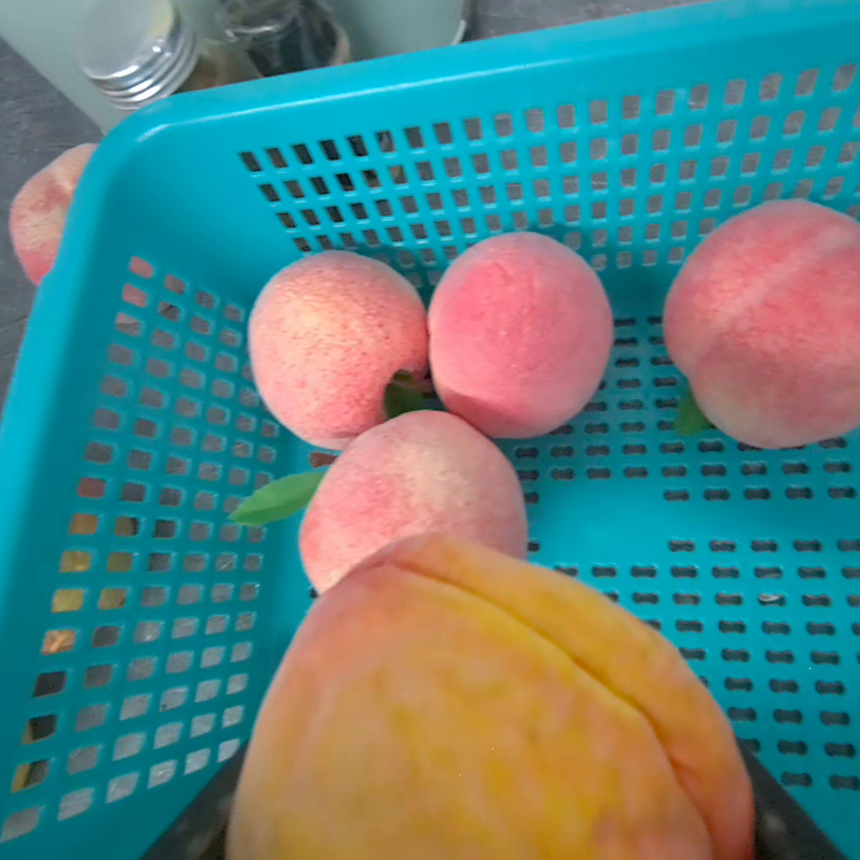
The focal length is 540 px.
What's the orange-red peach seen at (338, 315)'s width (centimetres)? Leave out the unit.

6.8

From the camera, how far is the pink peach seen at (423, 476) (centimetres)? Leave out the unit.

16.0

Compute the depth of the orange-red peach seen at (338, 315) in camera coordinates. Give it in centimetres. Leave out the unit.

19.2

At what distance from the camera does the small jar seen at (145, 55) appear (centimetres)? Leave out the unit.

18.9

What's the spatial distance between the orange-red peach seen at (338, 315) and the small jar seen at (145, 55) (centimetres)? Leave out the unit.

10.8

